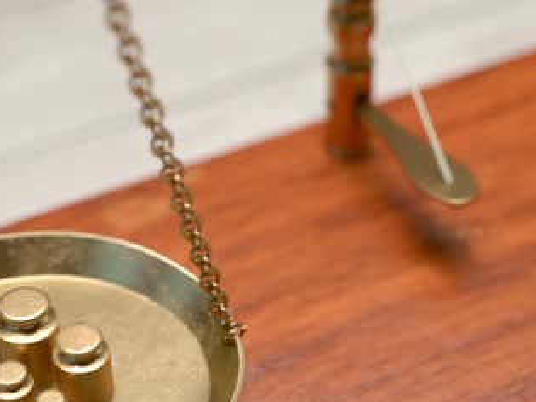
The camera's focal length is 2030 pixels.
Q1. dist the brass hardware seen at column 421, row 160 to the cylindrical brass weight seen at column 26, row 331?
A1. approximately 10.8 cm

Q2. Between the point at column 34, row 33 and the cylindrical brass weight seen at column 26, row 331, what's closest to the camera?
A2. the cylindrical brass weight seen at column 26, row 331

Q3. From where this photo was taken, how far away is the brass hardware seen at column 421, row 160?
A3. approximately 44.2 cm

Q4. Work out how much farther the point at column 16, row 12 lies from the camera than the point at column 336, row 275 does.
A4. approximately 12.7 cm

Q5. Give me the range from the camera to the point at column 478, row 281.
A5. approximately 42.9 cm

